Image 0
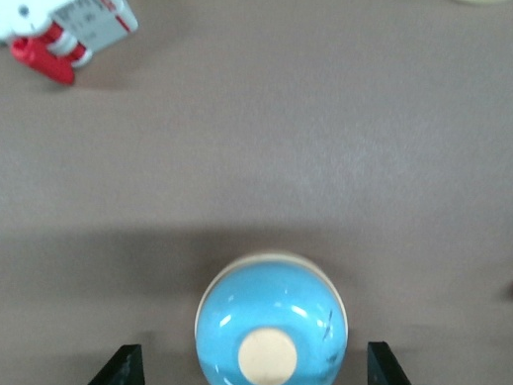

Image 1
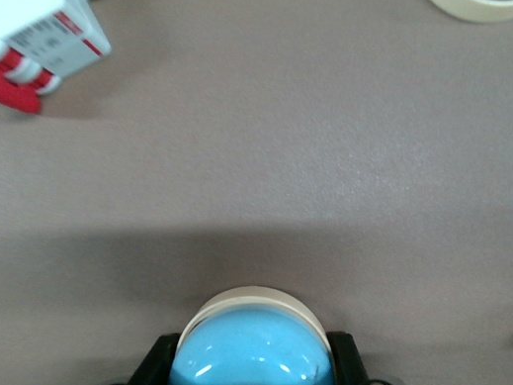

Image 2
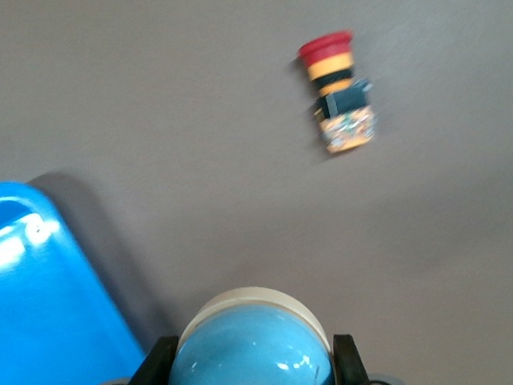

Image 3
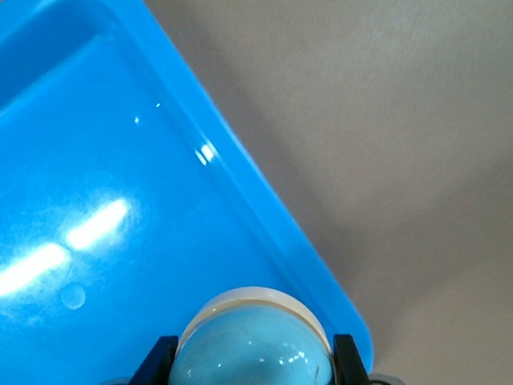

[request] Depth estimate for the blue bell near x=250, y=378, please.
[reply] about 11.6 cm
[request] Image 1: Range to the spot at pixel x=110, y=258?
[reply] about 15.5 cm
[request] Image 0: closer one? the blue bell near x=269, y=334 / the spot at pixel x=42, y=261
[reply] the blue bell near x=269, y=334
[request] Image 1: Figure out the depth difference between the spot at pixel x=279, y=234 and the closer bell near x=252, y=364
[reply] about 3.6 cm
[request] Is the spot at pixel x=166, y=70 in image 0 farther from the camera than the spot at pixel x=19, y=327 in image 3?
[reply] no
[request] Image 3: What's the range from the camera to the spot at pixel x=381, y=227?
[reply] about 21.8 cm
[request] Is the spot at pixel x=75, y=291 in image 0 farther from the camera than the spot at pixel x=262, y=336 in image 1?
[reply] yes
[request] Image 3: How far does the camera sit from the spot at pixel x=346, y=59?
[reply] about 21.2 cm
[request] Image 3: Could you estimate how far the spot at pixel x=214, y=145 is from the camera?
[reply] about 19.0 cm
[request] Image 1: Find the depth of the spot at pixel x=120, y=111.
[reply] about 15.8 cm
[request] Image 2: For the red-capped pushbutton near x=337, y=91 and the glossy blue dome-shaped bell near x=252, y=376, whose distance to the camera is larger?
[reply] the red-capped pushbutton
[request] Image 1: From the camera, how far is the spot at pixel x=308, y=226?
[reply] about 15.2 cm
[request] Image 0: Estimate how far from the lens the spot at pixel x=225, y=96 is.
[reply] about 17.2 cm
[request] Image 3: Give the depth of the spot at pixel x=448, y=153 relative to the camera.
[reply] about 21.1 cm
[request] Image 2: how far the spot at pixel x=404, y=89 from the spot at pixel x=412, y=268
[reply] about 14.0 cm
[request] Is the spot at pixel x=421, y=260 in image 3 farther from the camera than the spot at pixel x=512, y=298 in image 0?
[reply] yes
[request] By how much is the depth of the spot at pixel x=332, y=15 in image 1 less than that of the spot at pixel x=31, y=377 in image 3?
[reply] 8.5 cm
